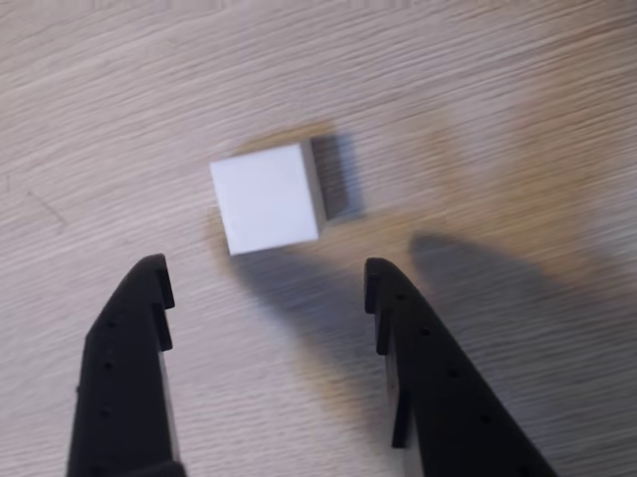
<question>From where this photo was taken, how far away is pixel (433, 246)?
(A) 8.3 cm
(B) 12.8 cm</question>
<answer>(B)</answer>
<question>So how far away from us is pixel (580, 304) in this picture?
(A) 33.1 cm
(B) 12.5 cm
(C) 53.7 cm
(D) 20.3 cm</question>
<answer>(B)</answer>
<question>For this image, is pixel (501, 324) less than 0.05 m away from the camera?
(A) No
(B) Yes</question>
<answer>(A)</answer>
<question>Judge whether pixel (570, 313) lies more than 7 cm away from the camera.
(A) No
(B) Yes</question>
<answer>(B)</answer>
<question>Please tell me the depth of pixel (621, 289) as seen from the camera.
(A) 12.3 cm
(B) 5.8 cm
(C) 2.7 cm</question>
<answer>(A)</answer>
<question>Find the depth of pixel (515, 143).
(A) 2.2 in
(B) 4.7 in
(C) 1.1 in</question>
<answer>(B)</answer>
